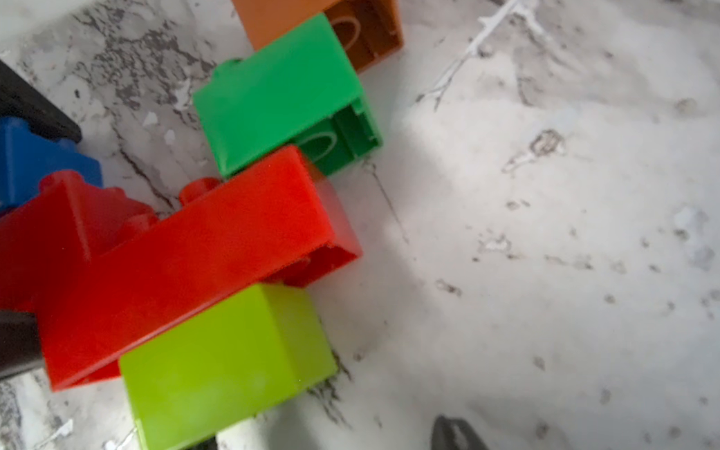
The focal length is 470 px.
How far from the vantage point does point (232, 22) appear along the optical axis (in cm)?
12.9

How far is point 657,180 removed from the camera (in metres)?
0.106

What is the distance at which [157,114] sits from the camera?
12.9 cm

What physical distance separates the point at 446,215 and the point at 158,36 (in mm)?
98

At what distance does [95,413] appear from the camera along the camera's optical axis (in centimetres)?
12.0

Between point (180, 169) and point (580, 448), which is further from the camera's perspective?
point (180, 169)

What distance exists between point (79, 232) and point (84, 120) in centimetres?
6.1

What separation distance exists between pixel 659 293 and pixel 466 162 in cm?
4.6

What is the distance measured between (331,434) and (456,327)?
36 mm

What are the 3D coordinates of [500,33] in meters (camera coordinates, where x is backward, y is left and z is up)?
(-0.115, -0.034, 0.044)

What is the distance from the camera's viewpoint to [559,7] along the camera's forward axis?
11.4cm

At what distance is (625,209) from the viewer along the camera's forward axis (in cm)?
10.6

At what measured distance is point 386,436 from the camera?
0.353 ft

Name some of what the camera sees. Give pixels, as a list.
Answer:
- lime-green brick [220, 373]

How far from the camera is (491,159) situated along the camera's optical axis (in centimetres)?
11.2

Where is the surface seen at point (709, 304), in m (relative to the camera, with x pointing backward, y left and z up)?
(-0.101, -0.069, -0.014)

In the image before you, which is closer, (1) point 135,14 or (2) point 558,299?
(2) point 558,299
